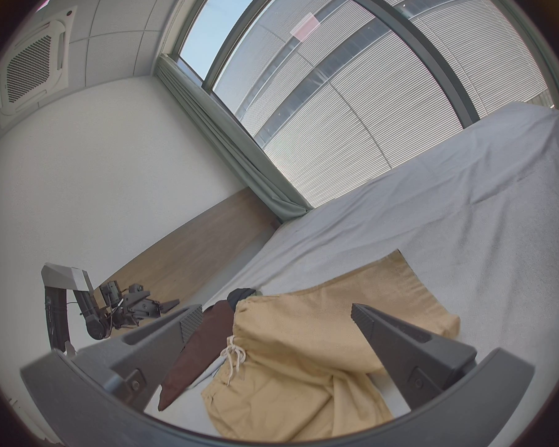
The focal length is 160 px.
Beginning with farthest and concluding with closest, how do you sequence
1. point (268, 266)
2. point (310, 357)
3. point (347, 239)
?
point (268, 266) > point (347, 239) > point (310, 357)

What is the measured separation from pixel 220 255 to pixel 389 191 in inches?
41.25

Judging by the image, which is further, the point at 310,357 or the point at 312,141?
the point at 312,141

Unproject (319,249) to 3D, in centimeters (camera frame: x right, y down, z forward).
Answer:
(15.1, 9.6, 59.2)

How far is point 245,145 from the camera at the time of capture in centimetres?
121.1

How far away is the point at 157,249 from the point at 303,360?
0.997 metres

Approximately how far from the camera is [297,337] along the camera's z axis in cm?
22.7

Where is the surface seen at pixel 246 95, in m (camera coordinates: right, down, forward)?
(-0.281, -1.122, 1.164)

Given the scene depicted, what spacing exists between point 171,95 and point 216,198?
4.591 ft

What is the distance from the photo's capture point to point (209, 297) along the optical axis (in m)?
0.898

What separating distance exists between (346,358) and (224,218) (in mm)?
1170

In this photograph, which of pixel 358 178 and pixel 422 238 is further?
pixel 358 178

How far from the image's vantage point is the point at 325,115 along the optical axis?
96.0cm

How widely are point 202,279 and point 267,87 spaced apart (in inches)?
58.76

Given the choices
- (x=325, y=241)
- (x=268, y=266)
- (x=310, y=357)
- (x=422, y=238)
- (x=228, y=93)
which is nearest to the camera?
(x=310, y=357)

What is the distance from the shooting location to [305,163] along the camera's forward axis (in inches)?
47.28

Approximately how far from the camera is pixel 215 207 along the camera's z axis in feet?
3.866

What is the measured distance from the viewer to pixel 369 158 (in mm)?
951

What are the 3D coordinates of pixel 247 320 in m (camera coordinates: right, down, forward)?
(-0.077, 0.235, 0.349)

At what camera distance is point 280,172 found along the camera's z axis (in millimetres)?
1248

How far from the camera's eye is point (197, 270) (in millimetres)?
922

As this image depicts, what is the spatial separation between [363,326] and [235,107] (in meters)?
1.720

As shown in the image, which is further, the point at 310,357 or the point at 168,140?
the point at 168,140
